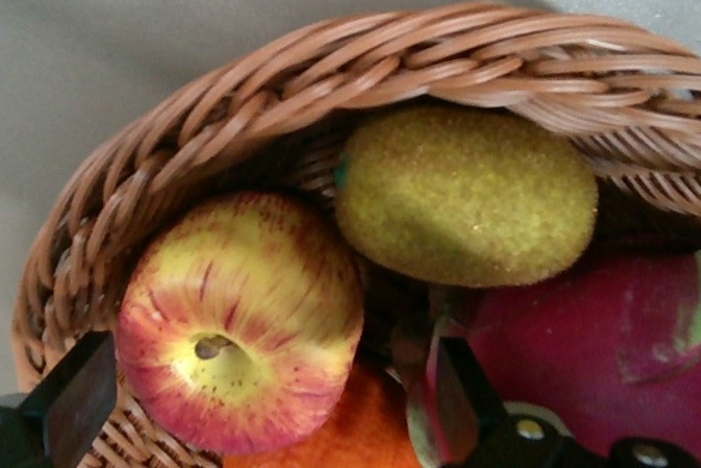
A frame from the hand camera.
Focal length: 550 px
Question: I want to touch the apple located at [240, 327]. How should I move, in my own frame, in centimeters? No need to be exact. Spell it out.
Answer: left: one centimetre, up: two centimetres and back: three centimetres

Question: I want to touch the wicker basket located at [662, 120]. How should I move, in my own frame, in centimeters? No need to be exact. Spell it out.
Answer: right: nine centimetres, up: seven centimetres and back: four centimetres

